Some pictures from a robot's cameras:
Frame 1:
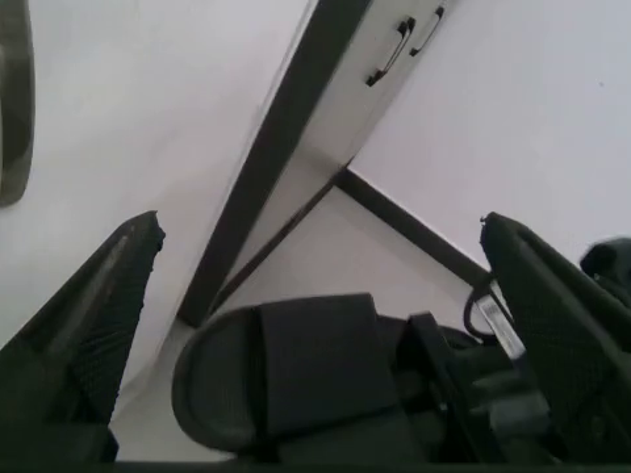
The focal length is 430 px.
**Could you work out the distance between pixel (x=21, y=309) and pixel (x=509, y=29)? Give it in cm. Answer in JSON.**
{"estimate_cm": 128.8}

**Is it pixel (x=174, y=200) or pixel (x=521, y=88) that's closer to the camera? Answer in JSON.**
{"estimate": "pixel (x=174, y=200)"}

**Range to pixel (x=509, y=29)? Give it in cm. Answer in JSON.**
{"estimate_cm": 116.2}

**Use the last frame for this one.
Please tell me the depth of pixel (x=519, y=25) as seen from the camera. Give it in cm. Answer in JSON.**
{"estimate_cm": 113.1}

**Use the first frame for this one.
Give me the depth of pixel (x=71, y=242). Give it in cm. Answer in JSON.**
{"estimate_cm": 27.2}

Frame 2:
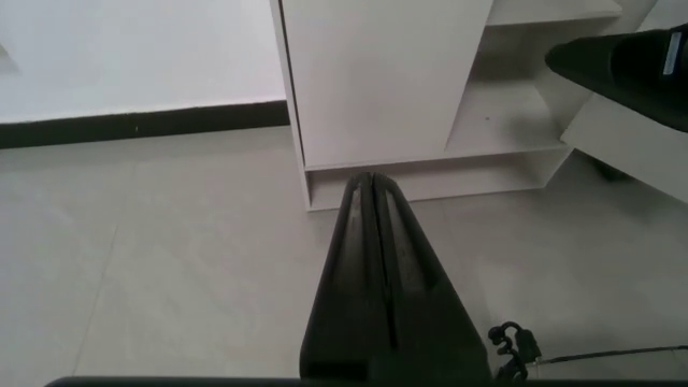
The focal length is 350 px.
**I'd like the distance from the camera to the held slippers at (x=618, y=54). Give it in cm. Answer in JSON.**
{"estimate_cm": 34.0}

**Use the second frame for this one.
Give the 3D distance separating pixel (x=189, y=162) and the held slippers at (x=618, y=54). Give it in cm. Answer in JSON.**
{"estimate_cm": 80.9}

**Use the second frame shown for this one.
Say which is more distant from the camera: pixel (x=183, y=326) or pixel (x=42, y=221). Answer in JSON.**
{"estimate": "pixel (x=42, y=221)"}

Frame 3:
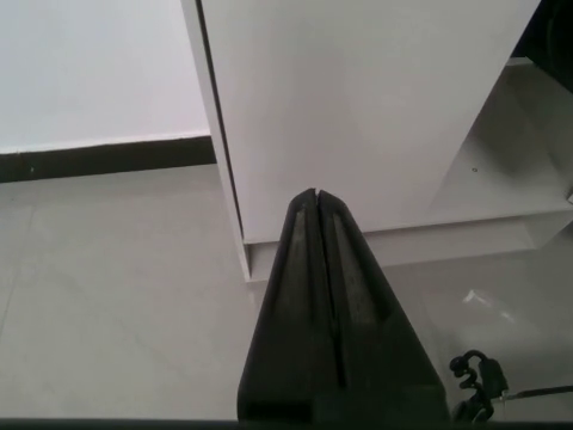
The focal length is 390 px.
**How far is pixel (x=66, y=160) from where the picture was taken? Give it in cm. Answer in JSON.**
{"estimate_cm": 74.2}

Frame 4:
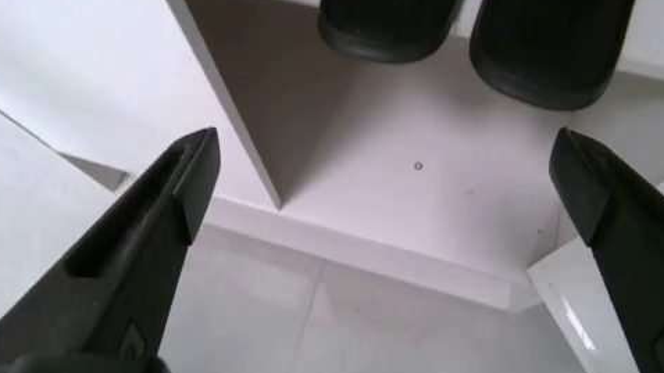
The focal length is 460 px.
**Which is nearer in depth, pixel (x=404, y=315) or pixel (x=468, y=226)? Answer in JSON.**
{"estimate": "pixel (x=468, y=226)"}

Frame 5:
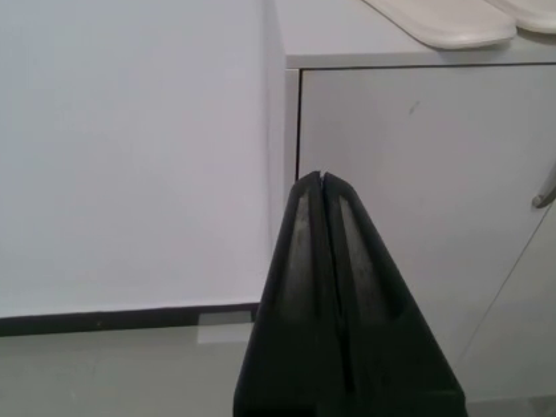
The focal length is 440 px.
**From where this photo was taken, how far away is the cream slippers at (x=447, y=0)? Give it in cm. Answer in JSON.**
{"estimate_cm": 34.1}

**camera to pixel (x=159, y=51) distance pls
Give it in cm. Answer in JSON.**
{"estimate_cm": 61.1}

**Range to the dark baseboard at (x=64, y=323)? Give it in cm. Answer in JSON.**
{"estimate_cm": 98.4}

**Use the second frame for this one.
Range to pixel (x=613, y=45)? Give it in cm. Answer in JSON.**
{"estimate_cm": 33.8}

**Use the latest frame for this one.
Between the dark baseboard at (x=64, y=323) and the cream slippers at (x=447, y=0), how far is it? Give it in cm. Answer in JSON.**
{"estimate_cm": 99.3}

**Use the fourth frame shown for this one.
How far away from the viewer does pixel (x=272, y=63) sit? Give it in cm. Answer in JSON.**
{"estimate_cm": 51.9}

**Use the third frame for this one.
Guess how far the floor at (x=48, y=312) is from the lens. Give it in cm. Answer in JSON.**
{"estimate_cm": 63.7}

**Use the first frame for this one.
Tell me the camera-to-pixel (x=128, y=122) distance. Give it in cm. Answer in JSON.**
{"estimate_cm": 27.7}

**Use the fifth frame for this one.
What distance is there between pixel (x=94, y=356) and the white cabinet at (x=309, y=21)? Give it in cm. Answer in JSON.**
{"estimate_cm": 91.6}

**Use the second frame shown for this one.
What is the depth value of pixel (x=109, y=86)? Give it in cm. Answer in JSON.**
{"estimate_cm": 77.1}

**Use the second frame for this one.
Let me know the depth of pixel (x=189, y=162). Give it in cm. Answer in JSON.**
{"estimate_cm": 83.7}

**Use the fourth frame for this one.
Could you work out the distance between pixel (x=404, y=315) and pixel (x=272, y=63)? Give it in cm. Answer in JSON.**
{"estimate_cm": 34.0}

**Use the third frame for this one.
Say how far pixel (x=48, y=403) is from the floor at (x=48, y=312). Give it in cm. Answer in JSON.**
{"estimate_cm": 14.5}

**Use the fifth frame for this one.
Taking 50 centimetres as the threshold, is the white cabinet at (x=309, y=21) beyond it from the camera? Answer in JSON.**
{"estimate": false}

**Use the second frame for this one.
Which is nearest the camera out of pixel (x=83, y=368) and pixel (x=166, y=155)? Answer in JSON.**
{"estimate": "pixel (x=83, y=368)"}

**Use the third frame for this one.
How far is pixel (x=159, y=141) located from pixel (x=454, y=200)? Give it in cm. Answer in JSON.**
{"estimate_cm": 53.4}

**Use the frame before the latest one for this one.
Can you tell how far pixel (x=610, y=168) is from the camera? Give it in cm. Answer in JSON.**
{"estimate_cm": 10.3}

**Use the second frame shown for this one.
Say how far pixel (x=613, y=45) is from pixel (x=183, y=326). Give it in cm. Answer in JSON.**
{"estimate_cm": 73.2}

